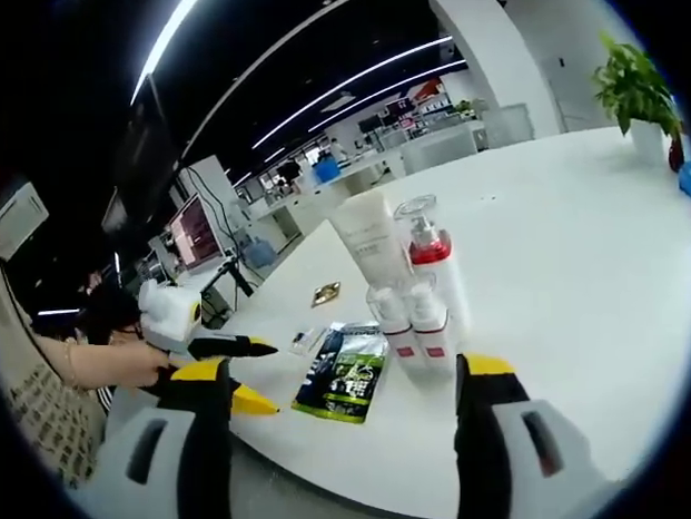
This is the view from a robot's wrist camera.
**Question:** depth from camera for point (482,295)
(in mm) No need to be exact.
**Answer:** 272mm

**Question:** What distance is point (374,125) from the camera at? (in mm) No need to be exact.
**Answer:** 4573mm

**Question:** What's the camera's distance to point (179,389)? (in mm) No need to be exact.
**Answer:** 64mm

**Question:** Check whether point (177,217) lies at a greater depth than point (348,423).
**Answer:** yes

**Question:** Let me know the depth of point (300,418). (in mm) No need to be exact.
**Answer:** 241mm

